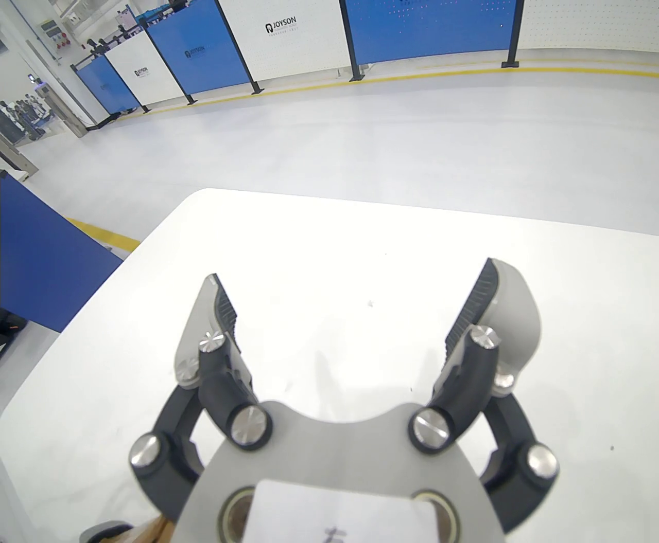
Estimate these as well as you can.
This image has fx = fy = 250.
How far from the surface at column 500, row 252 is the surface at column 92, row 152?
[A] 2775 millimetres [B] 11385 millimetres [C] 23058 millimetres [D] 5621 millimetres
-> D
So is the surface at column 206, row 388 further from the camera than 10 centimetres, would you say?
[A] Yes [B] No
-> B
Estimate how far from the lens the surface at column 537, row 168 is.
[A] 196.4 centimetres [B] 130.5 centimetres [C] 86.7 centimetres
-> B
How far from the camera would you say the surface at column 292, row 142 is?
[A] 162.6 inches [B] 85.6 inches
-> B
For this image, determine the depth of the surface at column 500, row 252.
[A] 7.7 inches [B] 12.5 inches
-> B
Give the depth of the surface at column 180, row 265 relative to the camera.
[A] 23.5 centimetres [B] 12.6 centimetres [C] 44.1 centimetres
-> C
